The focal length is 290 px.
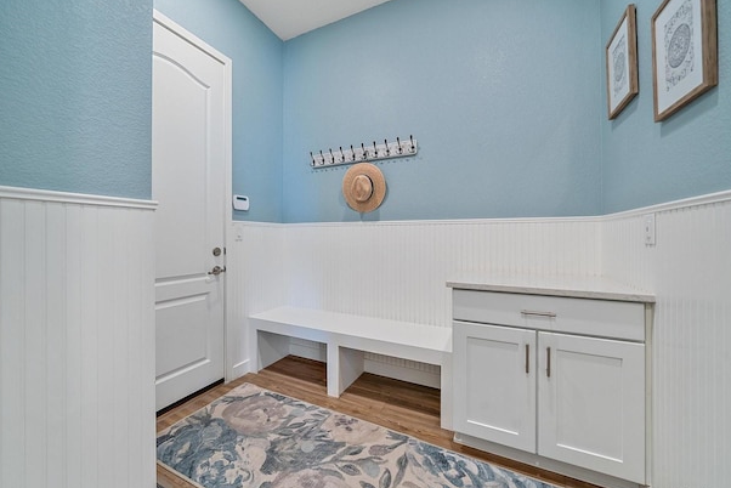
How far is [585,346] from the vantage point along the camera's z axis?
120cm

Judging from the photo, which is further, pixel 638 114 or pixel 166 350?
pixel 166 350

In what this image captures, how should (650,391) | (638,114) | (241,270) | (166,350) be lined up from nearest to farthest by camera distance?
(650,391), (638,114), (166,350), (241,270)

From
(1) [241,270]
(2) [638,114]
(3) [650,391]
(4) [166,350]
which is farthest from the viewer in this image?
(1) [241,270]

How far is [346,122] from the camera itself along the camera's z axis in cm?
239

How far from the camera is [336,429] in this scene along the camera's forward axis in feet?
5.19

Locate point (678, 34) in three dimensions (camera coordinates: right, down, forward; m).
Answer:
(1.07, -0.72, 1.04)

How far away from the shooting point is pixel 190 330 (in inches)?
74.5

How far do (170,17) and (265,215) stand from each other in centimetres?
137

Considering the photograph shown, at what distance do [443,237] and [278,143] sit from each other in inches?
65.7

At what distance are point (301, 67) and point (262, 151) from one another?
0.84 m

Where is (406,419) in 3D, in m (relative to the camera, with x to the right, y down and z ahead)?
(0.23, 1.02, 1.69)

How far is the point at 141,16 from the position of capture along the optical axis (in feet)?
3.30

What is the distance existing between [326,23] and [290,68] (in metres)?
0.46

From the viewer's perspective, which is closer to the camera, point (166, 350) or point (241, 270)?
point (166, 350)

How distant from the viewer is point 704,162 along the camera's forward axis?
36.5 inches

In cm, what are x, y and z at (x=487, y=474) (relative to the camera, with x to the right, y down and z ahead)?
(54, 102, 129)

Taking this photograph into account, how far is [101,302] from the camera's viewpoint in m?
0.90

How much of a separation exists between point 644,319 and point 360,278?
1.60 metres

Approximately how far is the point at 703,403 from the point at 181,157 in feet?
8.46

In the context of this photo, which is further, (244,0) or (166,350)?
(244,0)

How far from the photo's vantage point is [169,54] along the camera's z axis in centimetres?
178

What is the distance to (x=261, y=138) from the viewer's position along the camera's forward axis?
7.98ft
